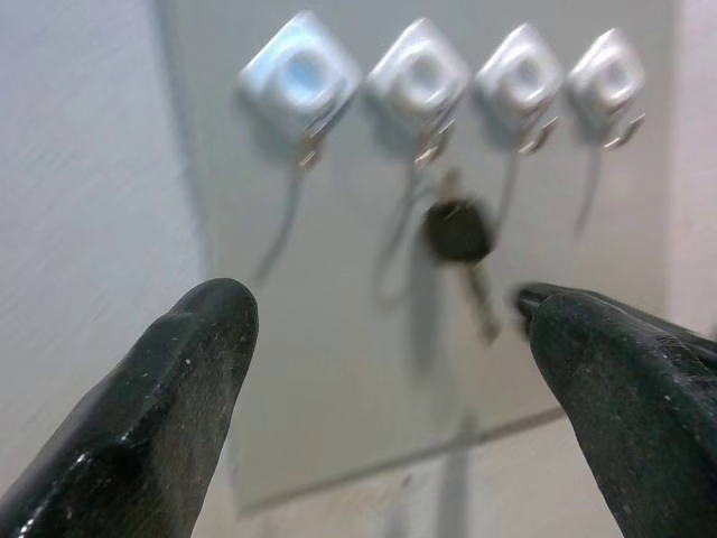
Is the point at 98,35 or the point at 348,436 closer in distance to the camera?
the point at 98,35

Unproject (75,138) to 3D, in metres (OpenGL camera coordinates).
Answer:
(-0.116, 0.052, -0.182)

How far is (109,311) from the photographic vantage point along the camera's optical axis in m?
0.20

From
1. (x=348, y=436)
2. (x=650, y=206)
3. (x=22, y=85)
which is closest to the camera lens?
(x=22, y=85)

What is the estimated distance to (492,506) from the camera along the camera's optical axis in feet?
0.93

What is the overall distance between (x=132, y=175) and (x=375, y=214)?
0.11m

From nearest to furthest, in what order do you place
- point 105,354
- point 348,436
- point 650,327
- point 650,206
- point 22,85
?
point 650,327 < point 22,85 < point 105,354 < point 348,436 < point 650,206

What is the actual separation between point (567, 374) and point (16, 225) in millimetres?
204

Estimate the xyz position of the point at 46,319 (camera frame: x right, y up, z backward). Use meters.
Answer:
(-0.131, -0.022, -0.187)

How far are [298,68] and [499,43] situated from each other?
0.11 metres

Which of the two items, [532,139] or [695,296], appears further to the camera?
[695,296]

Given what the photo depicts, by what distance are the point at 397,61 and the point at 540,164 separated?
0.334 ft

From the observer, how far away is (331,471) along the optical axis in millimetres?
240

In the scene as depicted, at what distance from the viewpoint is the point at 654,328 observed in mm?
75

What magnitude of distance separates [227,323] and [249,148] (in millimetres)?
137

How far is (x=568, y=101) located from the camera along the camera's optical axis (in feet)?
0.84

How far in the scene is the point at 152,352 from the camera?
0.07 meters

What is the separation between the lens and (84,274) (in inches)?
7.48

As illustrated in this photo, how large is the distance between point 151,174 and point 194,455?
0.15 m

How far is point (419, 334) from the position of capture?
0.803ft

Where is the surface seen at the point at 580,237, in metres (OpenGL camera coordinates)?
(0.133, 0.018, -0.275)

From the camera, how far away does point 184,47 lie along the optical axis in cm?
18.9

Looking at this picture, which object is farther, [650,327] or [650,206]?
[650,206]
